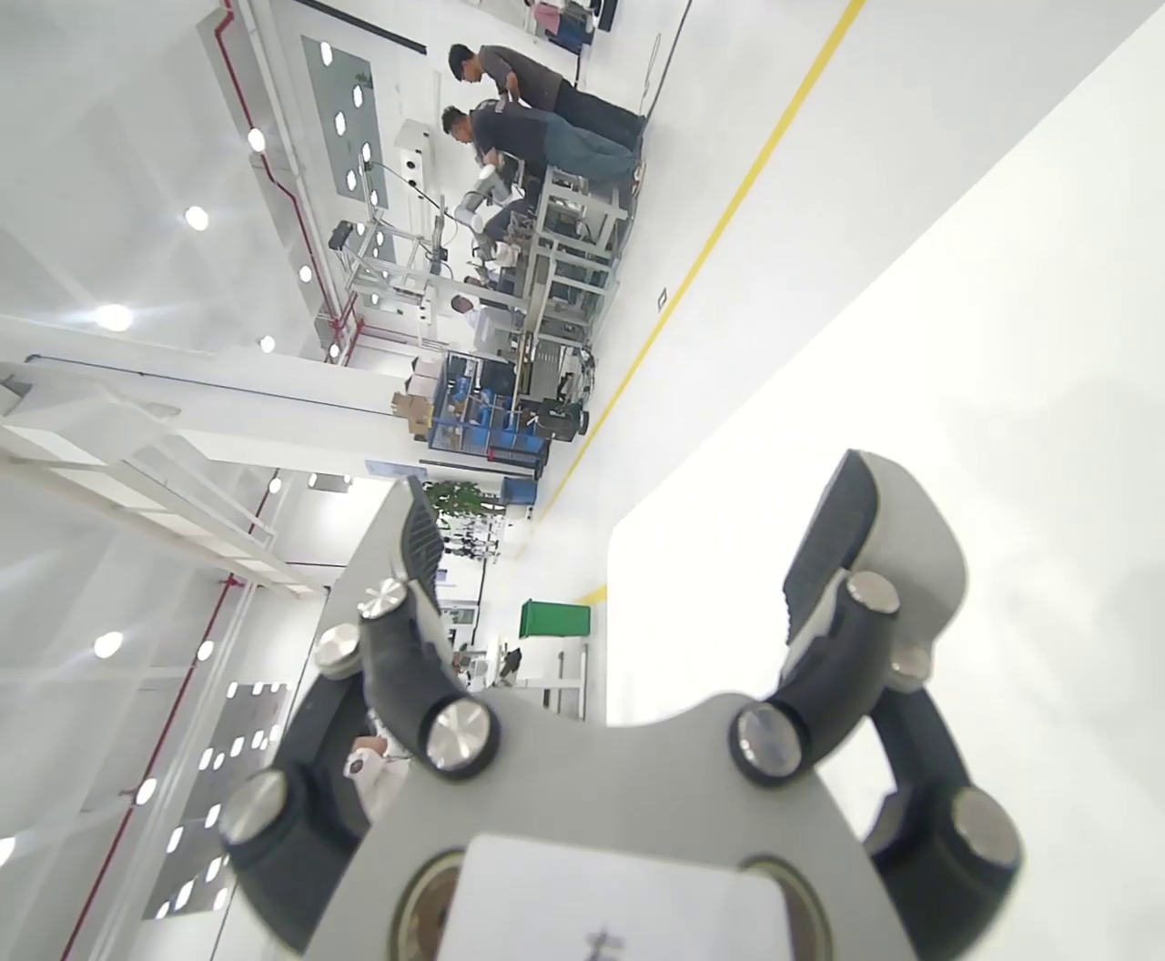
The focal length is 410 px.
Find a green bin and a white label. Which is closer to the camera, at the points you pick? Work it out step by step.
Green bin: pixel (543, 619), depth ≈ 280.4 cm
White label: pixel (528, 899), depth ≈ 4.3 cm
Comparison: 4.3 < 280.4
Closer to the camera: white label
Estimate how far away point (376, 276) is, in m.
3.99
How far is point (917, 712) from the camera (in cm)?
7.3
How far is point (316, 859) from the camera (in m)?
0.06
